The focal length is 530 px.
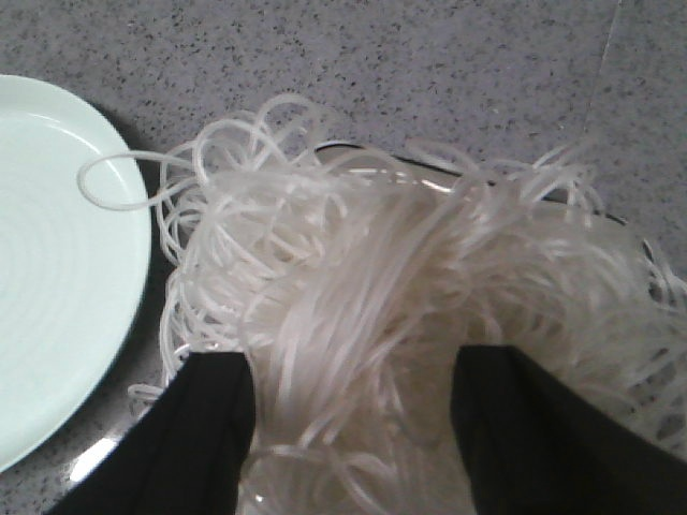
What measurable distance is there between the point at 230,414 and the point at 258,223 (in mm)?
73

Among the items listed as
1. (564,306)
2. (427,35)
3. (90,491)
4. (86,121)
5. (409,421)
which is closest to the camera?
(90,491)

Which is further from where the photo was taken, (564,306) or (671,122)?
(671,122)

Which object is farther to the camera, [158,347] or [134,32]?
[134,32]

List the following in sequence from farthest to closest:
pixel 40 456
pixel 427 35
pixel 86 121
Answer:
pixel 427 35 → pixel 86 121 → pixel 40 456

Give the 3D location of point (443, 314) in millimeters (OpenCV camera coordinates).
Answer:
(26, 18, 133)

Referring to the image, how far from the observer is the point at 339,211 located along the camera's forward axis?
0.468ft

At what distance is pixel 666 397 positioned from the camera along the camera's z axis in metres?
0.192

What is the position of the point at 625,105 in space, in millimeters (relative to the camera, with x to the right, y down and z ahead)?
(134, -66, 251)

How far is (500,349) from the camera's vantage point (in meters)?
0.105

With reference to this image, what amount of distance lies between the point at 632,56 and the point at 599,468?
0.818ft

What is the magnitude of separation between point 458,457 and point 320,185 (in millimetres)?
77

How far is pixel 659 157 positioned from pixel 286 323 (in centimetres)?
20.2

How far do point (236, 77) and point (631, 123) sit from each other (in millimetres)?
190

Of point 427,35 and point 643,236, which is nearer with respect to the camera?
point 643,236

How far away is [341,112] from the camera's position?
257mm

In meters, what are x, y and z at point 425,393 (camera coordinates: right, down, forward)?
(0.020, 0.035, 0.125)

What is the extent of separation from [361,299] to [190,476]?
0.062 m

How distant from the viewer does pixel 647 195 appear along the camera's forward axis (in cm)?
23.5

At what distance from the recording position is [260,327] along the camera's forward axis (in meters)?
0.140

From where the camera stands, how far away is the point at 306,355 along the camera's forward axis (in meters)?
0.124

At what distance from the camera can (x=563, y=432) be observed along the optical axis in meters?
0.080

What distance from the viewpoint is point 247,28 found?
0.277 metres
